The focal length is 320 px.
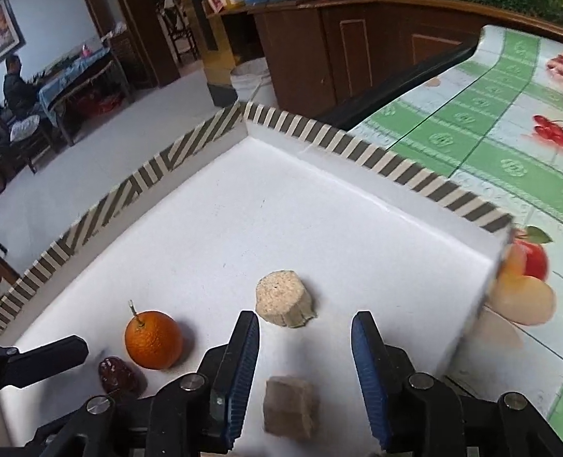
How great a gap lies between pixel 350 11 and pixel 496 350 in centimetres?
133.6

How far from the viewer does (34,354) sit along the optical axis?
0.126 meters

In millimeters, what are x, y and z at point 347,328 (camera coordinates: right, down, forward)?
(33, 51, 154)

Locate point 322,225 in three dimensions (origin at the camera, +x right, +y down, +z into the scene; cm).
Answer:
(2.6, -0.2, 19.9)

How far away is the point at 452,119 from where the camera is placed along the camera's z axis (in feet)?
0.873

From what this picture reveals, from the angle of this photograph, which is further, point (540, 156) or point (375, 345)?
point (540, 156)

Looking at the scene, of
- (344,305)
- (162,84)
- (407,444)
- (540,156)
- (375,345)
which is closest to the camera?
(407,444)

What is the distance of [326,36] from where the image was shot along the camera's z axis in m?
1.157

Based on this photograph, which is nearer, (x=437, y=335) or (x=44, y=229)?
(x=437, y=335)

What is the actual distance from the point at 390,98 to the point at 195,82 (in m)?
3.167

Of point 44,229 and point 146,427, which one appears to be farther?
point 44,229

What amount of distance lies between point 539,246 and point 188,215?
0.806ft

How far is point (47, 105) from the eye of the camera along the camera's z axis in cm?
249.0

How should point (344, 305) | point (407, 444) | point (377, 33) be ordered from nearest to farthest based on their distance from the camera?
point (407, 444), point (344, 305), point (377, 33)

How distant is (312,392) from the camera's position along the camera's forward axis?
136mm

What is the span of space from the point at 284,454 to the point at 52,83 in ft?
12.239

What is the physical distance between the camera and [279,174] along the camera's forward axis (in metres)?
0.238

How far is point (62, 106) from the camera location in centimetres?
268.3

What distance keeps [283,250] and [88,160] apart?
2.854 m

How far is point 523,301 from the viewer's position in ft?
0.454

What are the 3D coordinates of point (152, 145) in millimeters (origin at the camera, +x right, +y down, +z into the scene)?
(-943, -607, 2146)

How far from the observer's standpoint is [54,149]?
291.7 centimetres

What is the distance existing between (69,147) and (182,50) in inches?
77.42
